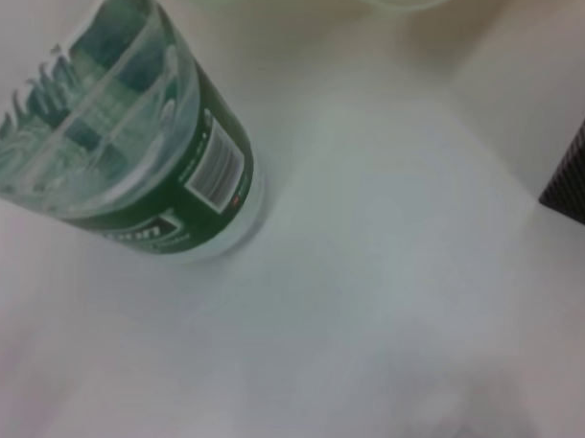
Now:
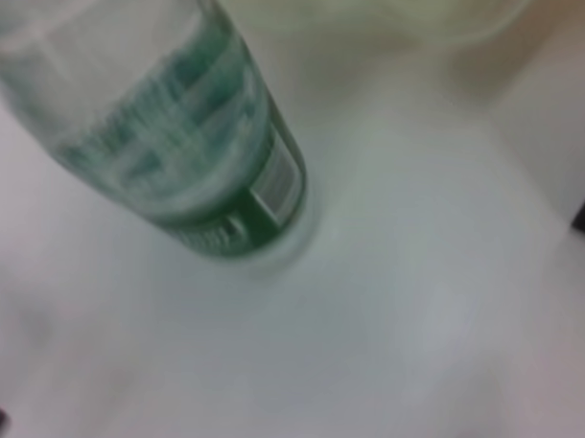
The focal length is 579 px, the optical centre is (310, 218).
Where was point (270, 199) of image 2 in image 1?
[209, 190]
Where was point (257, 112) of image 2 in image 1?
[186, 96]
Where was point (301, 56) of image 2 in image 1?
[243, 22]
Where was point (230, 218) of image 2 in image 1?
[163, 215]
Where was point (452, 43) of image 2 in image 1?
[406, 8]
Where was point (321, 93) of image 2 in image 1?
[267, 64]
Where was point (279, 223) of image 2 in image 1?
[220, 213]
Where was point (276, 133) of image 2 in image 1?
[213, 119]
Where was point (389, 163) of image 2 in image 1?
[342, 141]
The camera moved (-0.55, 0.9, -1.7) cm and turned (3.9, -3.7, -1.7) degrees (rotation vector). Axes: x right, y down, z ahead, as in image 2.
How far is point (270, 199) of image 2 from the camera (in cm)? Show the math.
Same point in image 1: (209, 190)
Lens distortion: small
Corrected for the turn = (209, 190) rotated by (-3.9, 3.7, 1.7) degrees = (248, 227)
Parallax in y = 227 - 199 = 28 px
Pixels from centre = 227 - 218 = 9 px
Depth = (focal length × move down - pixels from centre × move ahead) / parallax = (579 × 0.9 - 9 × (-1.7)) / 28 = (521.1 - (-15.3)) / 28 = 536.4 / 28 = 19.2 cm
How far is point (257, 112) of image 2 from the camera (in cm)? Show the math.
Same point in image 1: (186, 96)
Lens distortion: small
Corrected for the turn = (186, 96) rotated by (-3.9, 3.7, 1.7) degrees = (229, 135)
Parallax in x = 229 - 257 = -28 px
Pixels from centre = 229 - 310 = -81 px
Depth = (focal length × move right - pixels from centre × move ahead) / parallax = (579 × (-0.55) - (-81) × (-1.7)) / (-28) = (-318.45 - 137.7) / (-28) = -456.15 / (-28) = 16.3 cm
